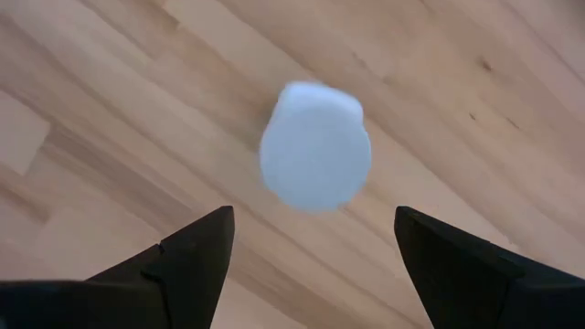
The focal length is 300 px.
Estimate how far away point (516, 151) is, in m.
0.190
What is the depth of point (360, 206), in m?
0.198
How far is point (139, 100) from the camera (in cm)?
18.0
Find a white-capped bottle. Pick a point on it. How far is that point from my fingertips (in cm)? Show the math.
Where the fingertips would meet: pixel (319, 216), depth ~ 10.9 cm
White-capped bottle: pixel (316, 146), depth ~ 10.5 cm
Forward = object depth - fingertip depth = 10.5 - 10.9 = -0.4 cm
Right of the fingertips ~ -0.1 cm
Down from the fingertips ~ -2.5 cm
Straight-line distance = sqrt(forward**2 + right**2 + down**2) = sqrt((-0.4)**2 + (-0.1)**2 + (-2.5)**2) = 2.5 cm
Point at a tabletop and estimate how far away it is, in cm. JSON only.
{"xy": [476, 119], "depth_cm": 18.5}
